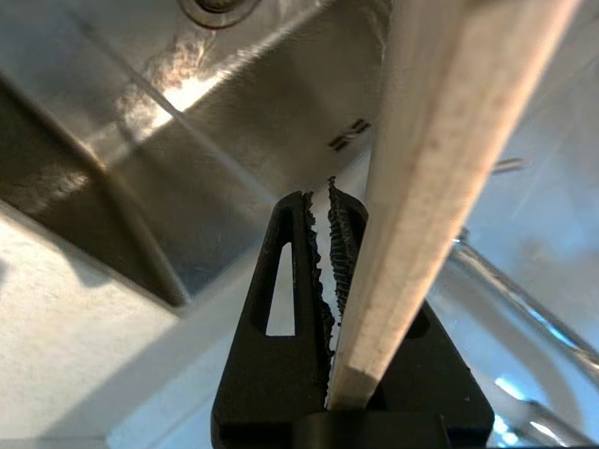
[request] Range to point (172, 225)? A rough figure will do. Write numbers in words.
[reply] eighteen inches
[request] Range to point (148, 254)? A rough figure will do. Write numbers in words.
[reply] seventeen inches
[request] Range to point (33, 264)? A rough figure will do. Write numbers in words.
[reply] nine inches
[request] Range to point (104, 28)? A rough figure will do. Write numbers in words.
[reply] fifteen inches
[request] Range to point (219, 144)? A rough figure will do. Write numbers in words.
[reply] nineteen inches
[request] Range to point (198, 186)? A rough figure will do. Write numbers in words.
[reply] eighteen inches
